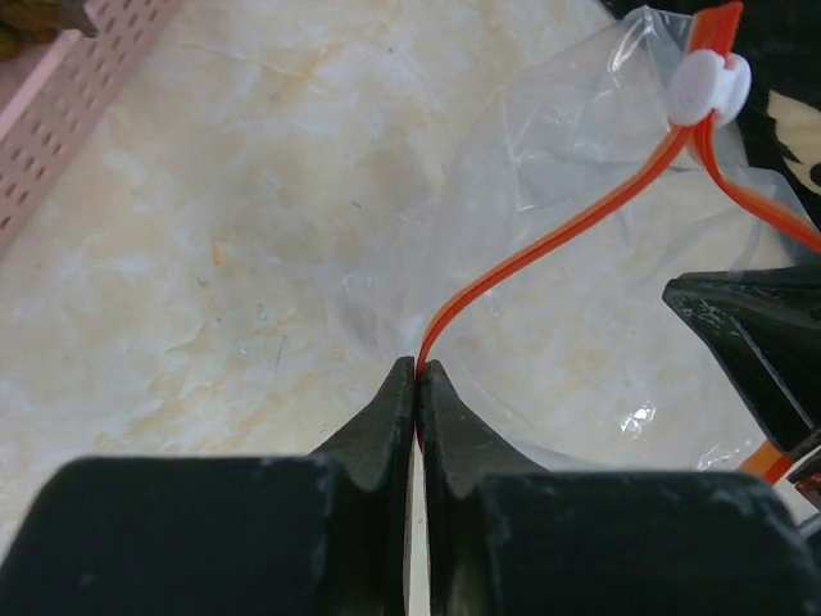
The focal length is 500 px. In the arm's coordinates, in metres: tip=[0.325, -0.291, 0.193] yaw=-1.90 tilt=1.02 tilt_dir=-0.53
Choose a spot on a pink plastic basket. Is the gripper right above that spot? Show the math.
Pink plastic basket: at (58, 89)
Going straight down, the gripper lands at: (338, 372)
Error right in the image ≈ -0.137 m
Error up in the image ≈ 0.125 m
Image right, in the arm's axes = (cos(yaw), sin(yaw)) = (cos(-1.90), sin(-1.90)) = (-0.323, -0.946)
Image up, in the arm's axes = (-sin(yaw), cos(yaw)) = (0.946, -0.323)
Move = error right · image right + error up · image up = -0.137 · (-0.323, -0.946) + 0.125 · (0.946, -0.323) = (0.163, 0.089) m
New position = tip + move = (0.325, -0.291) + (0.163, 0.089) = (0.488, -0.202) m
Distance to move = √(0.163² + 0.089²) = 0.186 m
Lined up (within 0.02 m)? 0.186 ≥ 0.02, so no
